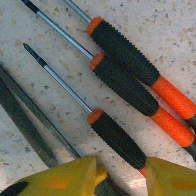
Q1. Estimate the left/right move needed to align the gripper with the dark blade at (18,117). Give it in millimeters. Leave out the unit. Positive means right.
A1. -58

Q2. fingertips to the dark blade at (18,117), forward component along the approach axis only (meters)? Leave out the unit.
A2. 0.013

